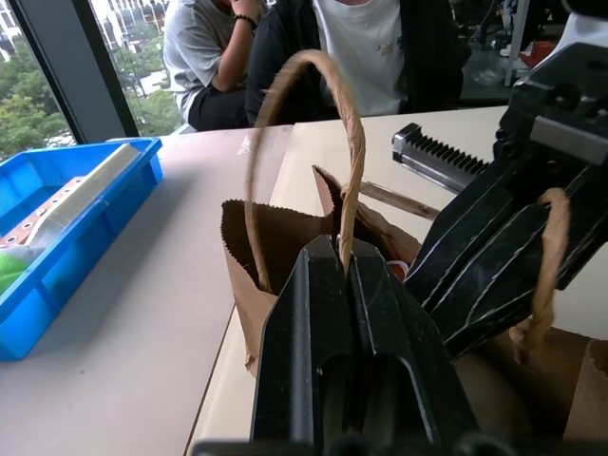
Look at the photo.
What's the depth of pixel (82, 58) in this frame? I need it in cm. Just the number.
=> 78.9
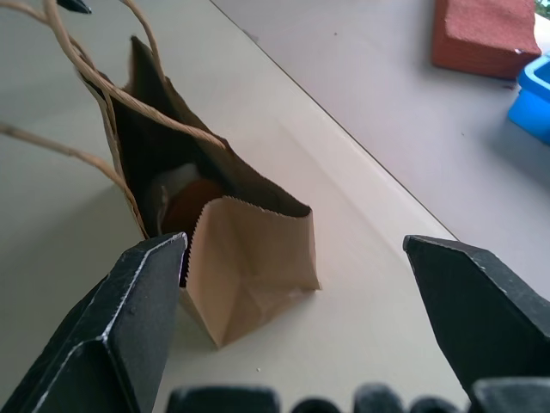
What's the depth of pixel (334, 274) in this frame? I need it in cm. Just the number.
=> 27.3
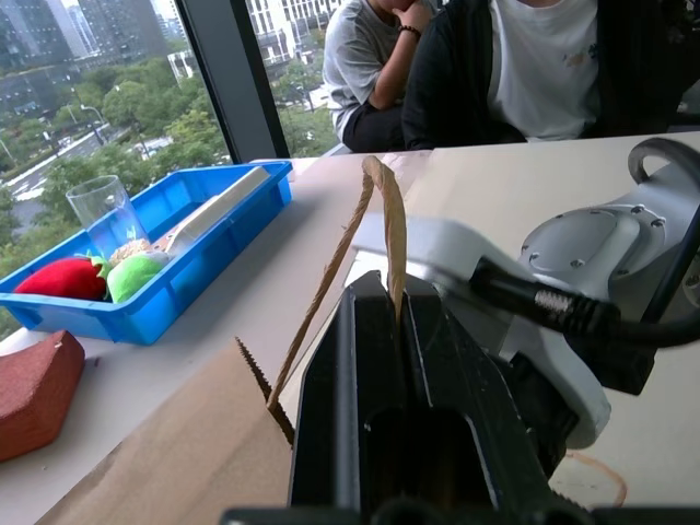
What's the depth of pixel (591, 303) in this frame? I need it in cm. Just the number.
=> 11.0
